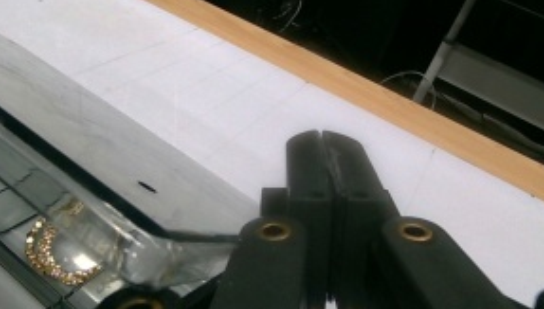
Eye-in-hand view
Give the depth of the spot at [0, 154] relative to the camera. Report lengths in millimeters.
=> About 223 millimeters.
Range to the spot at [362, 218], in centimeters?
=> I'd say 7.9 centimeters.
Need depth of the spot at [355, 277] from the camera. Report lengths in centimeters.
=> Looks like 8.1 centimeters.
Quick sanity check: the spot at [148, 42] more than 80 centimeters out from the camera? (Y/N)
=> N
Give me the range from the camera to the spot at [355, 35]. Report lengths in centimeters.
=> The camera is 168.6 centimeters from the spot at [355, 35].
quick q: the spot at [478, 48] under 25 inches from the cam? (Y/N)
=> N
